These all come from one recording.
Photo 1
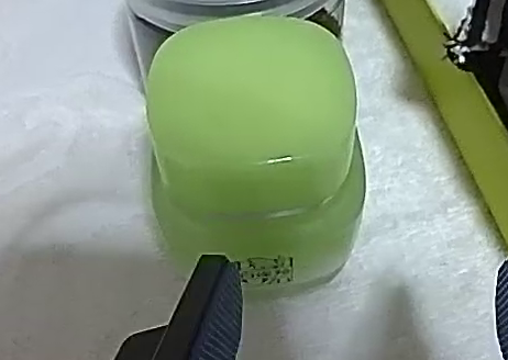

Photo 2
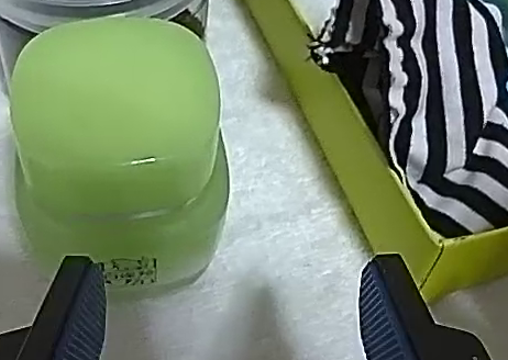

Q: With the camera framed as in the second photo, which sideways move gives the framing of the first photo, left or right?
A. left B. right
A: A
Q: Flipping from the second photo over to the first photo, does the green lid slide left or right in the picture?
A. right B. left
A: A
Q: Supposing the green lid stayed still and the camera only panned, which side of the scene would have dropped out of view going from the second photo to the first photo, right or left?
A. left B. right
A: B
